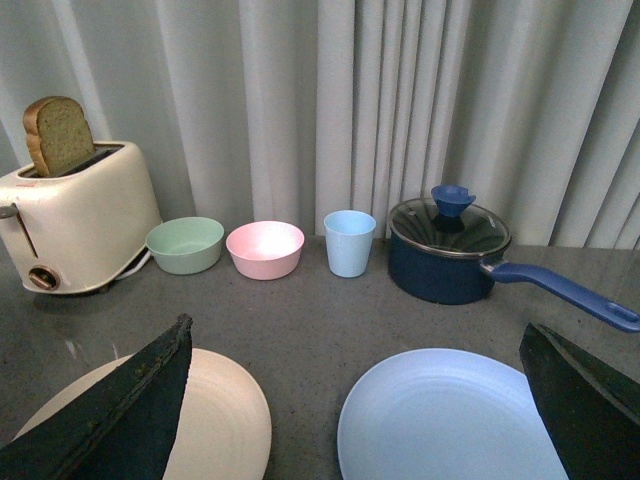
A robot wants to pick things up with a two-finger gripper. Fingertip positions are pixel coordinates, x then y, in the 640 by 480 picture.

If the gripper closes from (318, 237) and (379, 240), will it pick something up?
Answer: Yes

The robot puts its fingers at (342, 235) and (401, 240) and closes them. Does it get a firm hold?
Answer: No

